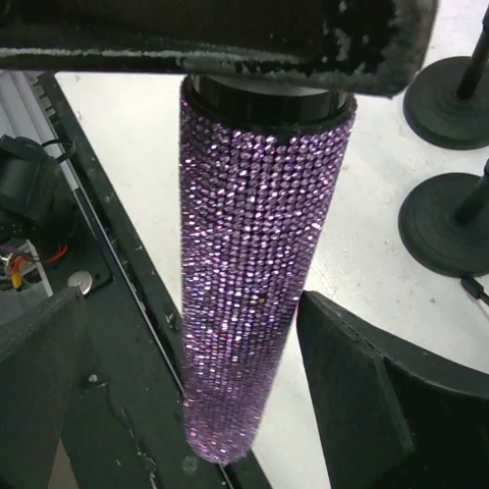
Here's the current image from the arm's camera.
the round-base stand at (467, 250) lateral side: right
